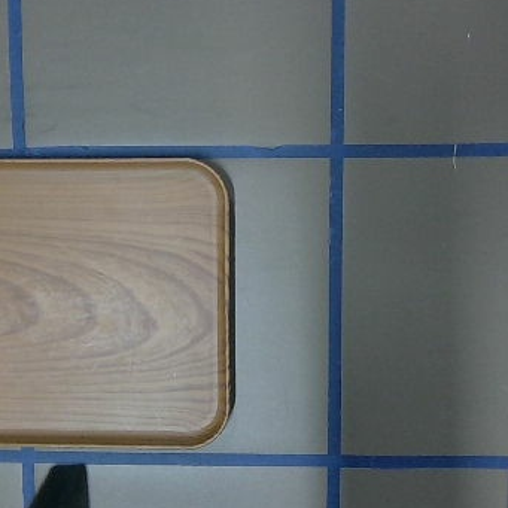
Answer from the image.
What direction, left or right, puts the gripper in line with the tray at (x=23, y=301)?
left
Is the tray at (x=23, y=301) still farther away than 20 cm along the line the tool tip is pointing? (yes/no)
Yes
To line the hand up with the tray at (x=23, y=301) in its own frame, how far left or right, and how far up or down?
Left 18.2 cm, then down 3.8 cm
